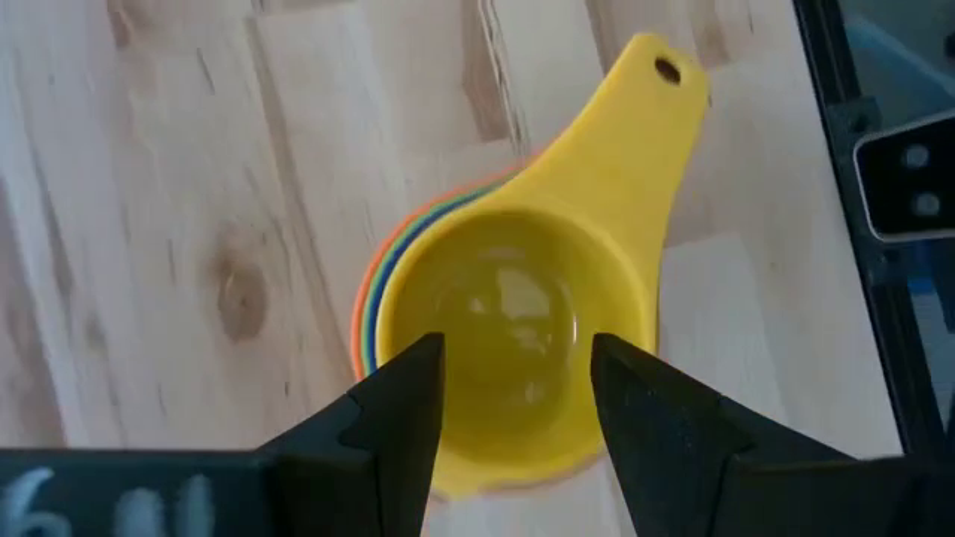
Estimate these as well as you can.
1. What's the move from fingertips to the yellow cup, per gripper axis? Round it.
Right by 0.00 m, up by 0.01 m, forward by 0.03 m
